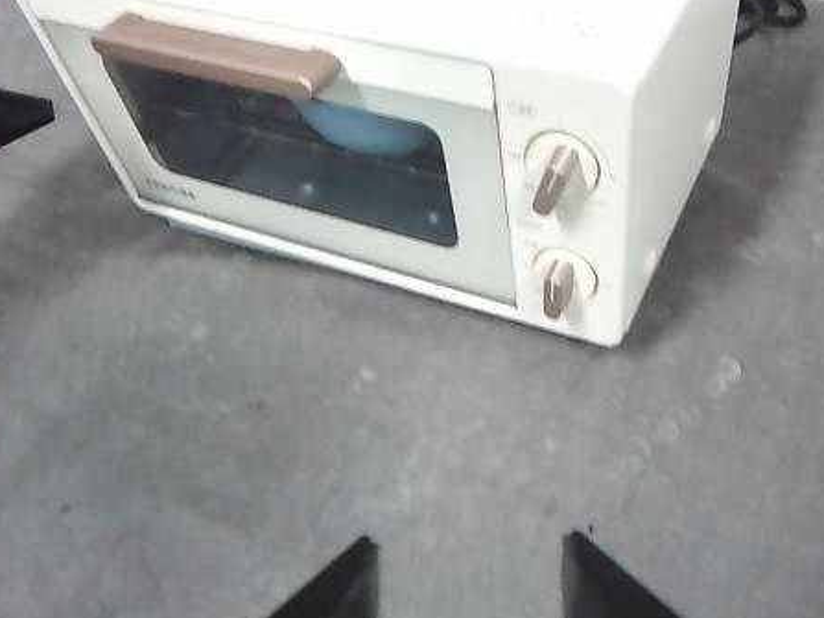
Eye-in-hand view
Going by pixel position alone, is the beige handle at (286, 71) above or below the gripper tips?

Above

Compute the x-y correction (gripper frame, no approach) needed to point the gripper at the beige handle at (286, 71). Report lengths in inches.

Left 3.3 in, up 2.3 in

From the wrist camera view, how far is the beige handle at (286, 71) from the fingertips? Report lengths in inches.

Roughly 12.8 in

